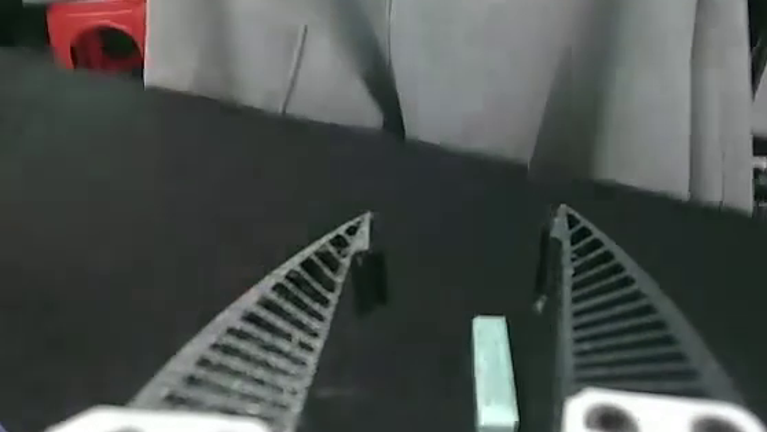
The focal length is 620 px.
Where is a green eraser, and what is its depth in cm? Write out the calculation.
Pixel: (494, 374)
Edges: (473, 382), (514, 380)
Apparent span = √((514 − 473)² + (382 − 380)²) = 41 px
True span ≈ 1.9 cm
Depth = focal length × true span ÷ apparent span = 620 × 1.9 ÷ 41 = 28.7 cm
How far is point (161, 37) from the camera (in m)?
0.530
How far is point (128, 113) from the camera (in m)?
0.510
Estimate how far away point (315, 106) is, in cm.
52.5
